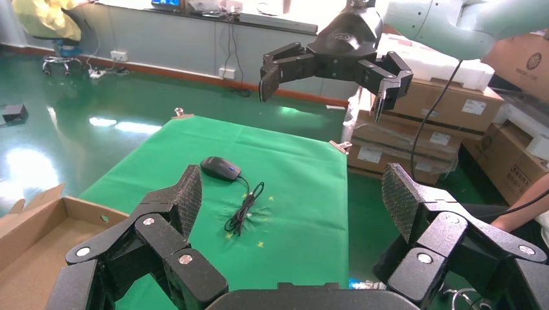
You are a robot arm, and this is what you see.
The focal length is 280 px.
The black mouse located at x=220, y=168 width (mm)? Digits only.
52
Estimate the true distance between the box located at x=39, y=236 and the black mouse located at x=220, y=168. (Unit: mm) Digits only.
360
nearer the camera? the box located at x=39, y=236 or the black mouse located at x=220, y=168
box
